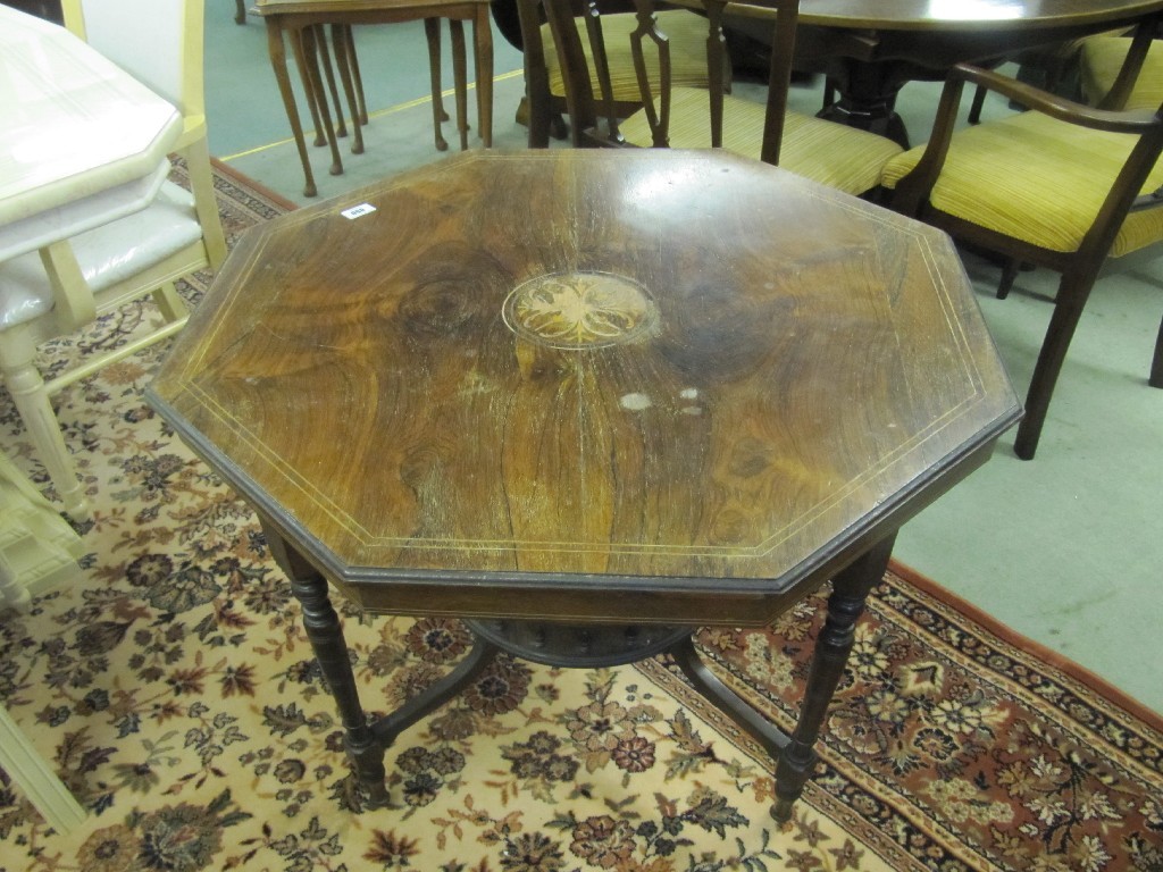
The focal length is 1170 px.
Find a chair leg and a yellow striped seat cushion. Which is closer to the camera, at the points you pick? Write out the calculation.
Chair leg: at (1052, 361), depth: about 204.6 cm
Yellow striped seat cushion: at (797, 144), depth: about 226.7 cm
Compare the depths: 204.6 < 226.7
Closer to the camera: chair leg
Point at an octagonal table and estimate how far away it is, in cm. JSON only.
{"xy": [587, 408], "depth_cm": 122.2}
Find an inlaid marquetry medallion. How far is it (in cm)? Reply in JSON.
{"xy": [580, 309], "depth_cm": 135.7}
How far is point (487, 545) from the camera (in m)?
1.089
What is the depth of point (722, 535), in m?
1.095
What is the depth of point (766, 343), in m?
1.301
